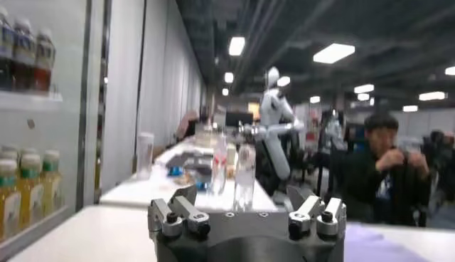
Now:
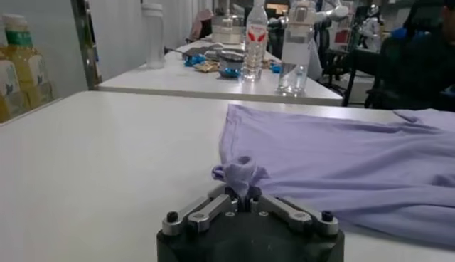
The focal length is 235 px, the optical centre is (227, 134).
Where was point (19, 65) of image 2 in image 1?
[46, 186]
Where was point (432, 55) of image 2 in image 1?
[365, 166]
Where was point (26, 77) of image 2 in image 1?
[48, 194]
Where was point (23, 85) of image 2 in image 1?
[44, 200]
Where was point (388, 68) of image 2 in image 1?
[336, 174]
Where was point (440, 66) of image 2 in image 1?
[372, 174]
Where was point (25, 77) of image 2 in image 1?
[47, 194]
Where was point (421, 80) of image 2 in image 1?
[361, 185]
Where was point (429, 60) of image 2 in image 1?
[363, 169]
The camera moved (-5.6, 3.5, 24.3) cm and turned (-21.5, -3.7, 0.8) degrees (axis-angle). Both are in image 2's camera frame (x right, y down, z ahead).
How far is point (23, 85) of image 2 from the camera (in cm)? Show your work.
Match in image 1: (44, 200)
Lens distortion: small
Without the rotation = (44, 200) rotated by (21.5, 3.7, -0.8) degrees = (73, 111)
Disparity in x = 73 - 23 = 50 px
Pixels from centre = 73 - 227 = -154 px
Depth = (focal length * move right - pixels from centre * move ahead) / disparity = (235 * (-5.6) - (-154) * 24.3) / 50 = (-1316 - (-3742.2)) / 50 = 2426.2 / 50 = 48.5 cm
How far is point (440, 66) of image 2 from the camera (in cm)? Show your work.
Match in image 1: (372, 174)
Lens distortion: small
Without the rotation = (372, 174) rotated by (21.5, 3.7, -0.8) degrees = (395, 82)
Disparity in x = 395 - 440 = -45 px
Pixels from centre = 395 - 227 = 168 px
Depth = (focal length * move right - pixels from centre * move ahead) / disparity = (235 * (-5.6) - 168 * 24.3) / (-45) = (-1316 - 4082.4) / (-45) = -5398.4 / (-45) = 120.0 cm
